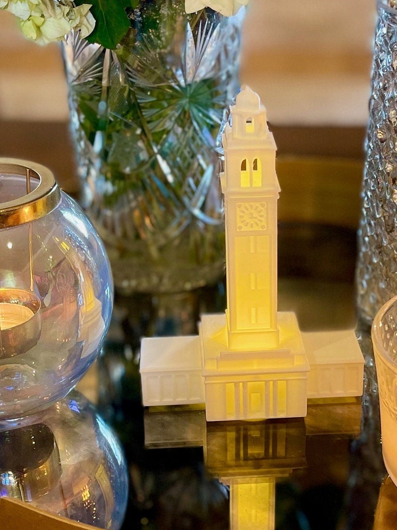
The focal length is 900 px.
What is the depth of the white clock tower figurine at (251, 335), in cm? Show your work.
Edge pixels: (249, 88), (249, 420)
Physical span: about 19.0 cm
Apparent span = 420 - 88 = 332 px
Distance from the camera = focal length * physical span / apparent span = 900 * 19.0 / 332 = 51.5 cm
